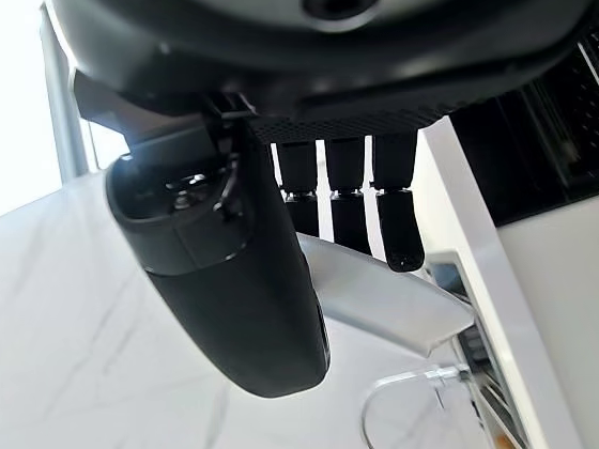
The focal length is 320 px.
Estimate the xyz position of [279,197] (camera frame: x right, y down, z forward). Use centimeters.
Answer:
(-0.4, -0.6, 6.9)

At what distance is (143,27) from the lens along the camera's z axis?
4.2 cm

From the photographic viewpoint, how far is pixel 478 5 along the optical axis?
40mm

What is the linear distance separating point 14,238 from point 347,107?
1.49 meters

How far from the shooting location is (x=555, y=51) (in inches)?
1.80

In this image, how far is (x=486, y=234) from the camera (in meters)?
0.40

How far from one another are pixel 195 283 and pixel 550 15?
68 millimetres

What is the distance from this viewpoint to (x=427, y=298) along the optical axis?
5.32 inches

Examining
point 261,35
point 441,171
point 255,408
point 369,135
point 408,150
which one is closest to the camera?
point 261,35

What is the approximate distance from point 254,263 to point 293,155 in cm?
9.0

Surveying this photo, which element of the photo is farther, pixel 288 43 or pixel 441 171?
pixel 441 171

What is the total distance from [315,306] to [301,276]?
0.047 ft

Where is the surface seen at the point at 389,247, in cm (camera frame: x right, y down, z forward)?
(3.9, 1.0, 13.8)

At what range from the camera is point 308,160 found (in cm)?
14.5

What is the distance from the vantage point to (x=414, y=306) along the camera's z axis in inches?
5.32

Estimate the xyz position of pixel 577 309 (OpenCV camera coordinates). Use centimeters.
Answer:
(33.9, 10.4, 39.0)

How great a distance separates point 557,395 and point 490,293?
135 mm

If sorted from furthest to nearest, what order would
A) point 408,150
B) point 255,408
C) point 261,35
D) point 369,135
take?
1. point 255,408
2. point 408,150
3. point 369,135
4. point 261,35

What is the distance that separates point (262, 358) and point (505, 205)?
44.7cm

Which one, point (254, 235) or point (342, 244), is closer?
point (254, 235)

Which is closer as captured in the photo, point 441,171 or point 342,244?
point 342,244

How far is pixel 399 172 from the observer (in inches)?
5.27

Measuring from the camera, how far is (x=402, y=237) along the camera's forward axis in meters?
0.14
